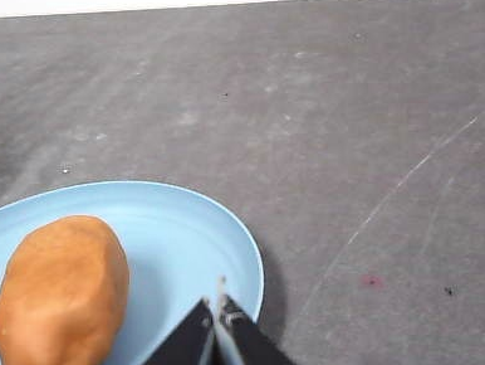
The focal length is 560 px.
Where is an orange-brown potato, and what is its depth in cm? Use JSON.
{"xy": [60, 305], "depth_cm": 23.1}
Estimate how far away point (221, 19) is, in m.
0.710
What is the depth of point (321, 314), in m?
0.284
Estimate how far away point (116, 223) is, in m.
0.353
